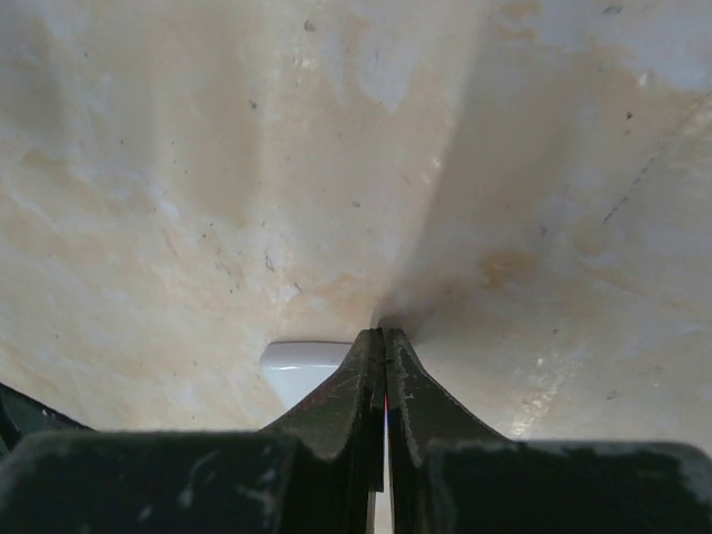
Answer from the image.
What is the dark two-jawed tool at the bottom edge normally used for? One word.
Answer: Gripping
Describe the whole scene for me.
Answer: The view looks down at a mottled beige and whitish surface with dark specks and brownish stains. Dark gripper fingers come in from the bottom edge, partly hiding a smooth white object with a rounded corner. A soft shadow falls across the right side, and a dark area shows at the lower left.
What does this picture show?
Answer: A dark two-fingered gripper over a smooth white object on a stained, beige and whitish surface.
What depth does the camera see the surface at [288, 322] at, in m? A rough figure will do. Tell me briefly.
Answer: About 0.17 m.
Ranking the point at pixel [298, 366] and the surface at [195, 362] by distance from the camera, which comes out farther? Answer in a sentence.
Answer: The surface at [195, 362] is deeper.
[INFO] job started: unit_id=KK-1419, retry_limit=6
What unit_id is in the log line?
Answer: KK-1419
